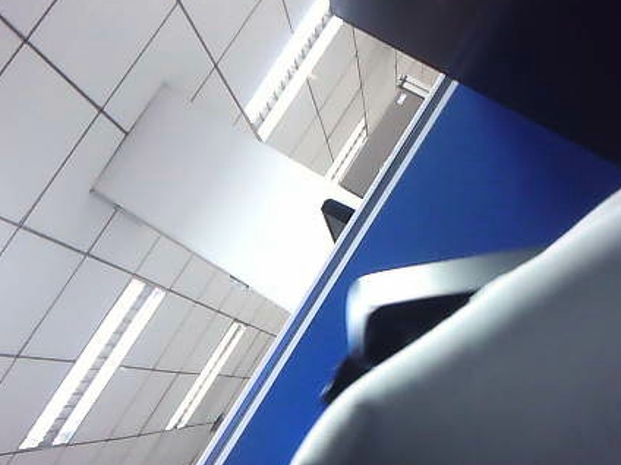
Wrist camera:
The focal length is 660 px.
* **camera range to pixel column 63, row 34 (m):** 2.15
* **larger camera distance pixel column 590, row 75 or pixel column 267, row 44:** pixel column 267, row 44
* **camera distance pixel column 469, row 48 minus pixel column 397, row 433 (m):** 0.24
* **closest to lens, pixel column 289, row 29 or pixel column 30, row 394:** pixel column 30, row 394
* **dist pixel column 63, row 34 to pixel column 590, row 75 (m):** 2.08
